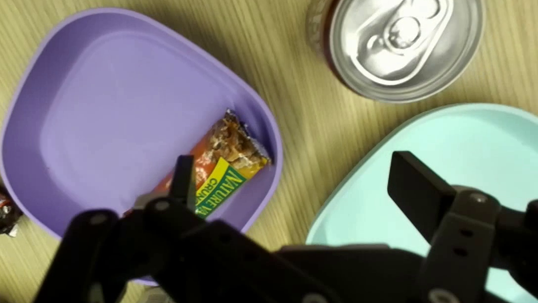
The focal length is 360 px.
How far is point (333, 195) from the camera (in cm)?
24.3
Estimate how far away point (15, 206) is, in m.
0.297
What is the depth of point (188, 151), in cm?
27.1
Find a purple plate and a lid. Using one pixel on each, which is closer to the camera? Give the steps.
Purple plate: pixel (125, 92), depth: about 26.4 cm
Lid: pixel (405, 35), depth: about 13.5 cm
Comparison: 13.5 < 26.4
Closer: lid
